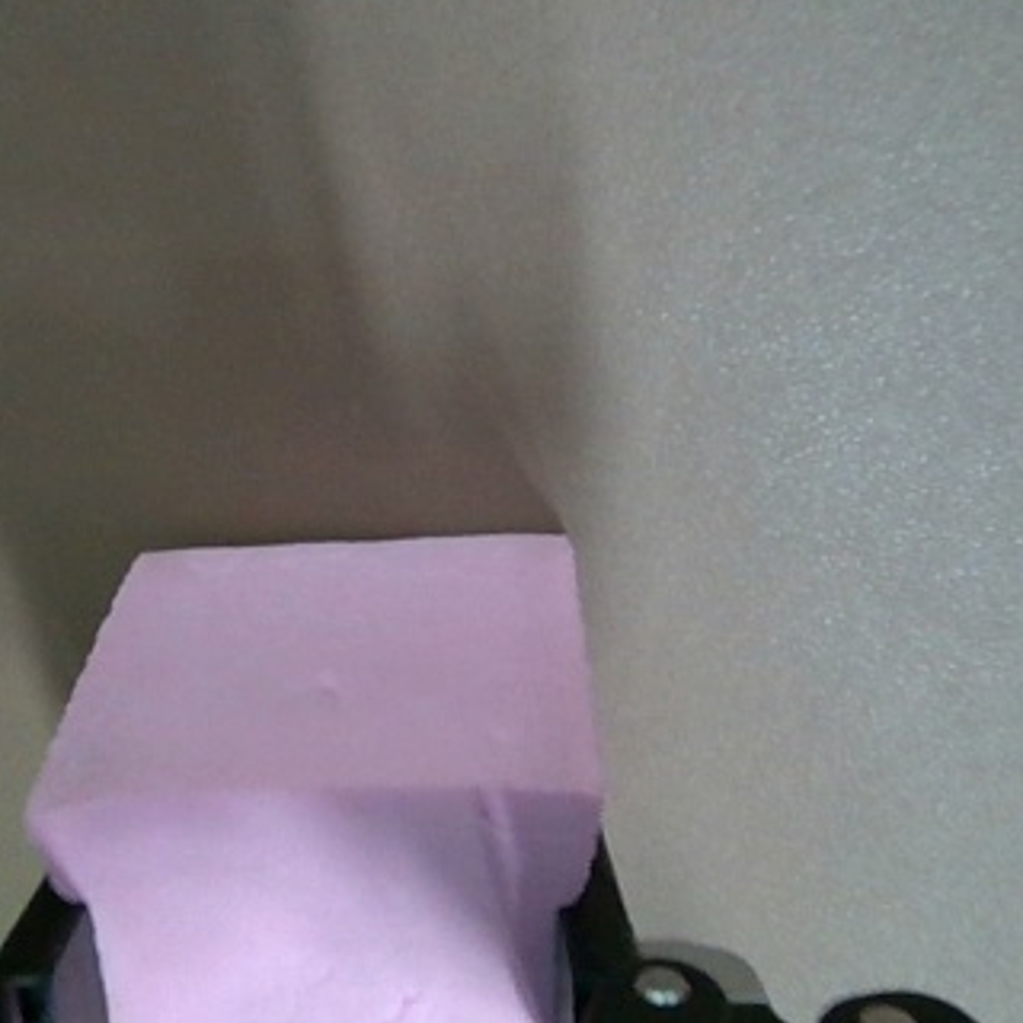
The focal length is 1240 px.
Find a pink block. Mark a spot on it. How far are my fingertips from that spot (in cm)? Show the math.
Where the fingertips would meet: pixel (338, 874), depth: about 16.4 cm
Pink block: pixel (318, 800), depth: about 12.1 cm
Forward = object depth - fingertip depth = 12.1 - 16.4 = -4.3 cm
Right of the fingertips: about 0.1 cm
Down from the fingertips: about -2.3 cm
Straight-line distance = sqrt(forward^2 + right^2 + down^2) = sqrt((-4.3)^2 + 0.1^2 + (-2.3)^2) = 4.9 cm
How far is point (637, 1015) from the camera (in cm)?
11.0
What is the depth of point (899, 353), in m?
0.167
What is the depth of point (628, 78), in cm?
15.7
